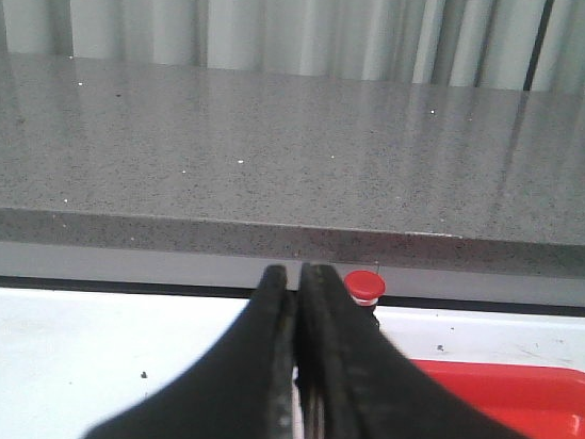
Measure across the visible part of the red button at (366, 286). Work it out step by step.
Physical size: about 3.6 cm
Edge pixels: (351, 272), (378, 298)
Apparent size = sqrt((378 - 351)^2 + (298 - 272)^2) = 37 px
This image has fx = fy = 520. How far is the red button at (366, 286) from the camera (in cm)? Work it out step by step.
Depth = focal length * physical size / apparent size = 520 * 3.6 / 37 = 50.6 cm
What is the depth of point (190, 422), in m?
0.061
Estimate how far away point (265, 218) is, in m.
0.538
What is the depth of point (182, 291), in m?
0.567
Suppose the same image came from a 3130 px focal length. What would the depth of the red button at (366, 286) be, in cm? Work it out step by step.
Depth = focal length * physical size / apparent size = 3130 * 3.6 / 37 = 304.5 cm
